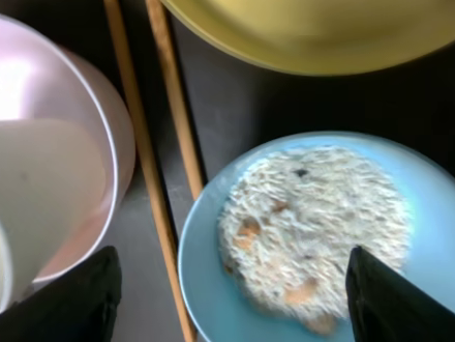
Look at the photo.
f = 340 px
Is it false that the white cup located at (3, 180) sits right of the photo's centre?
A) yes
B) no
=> A) yes
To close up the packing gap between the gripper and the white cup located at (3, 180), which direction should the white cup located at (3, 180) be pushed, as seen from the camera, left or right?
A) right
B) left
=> A) right
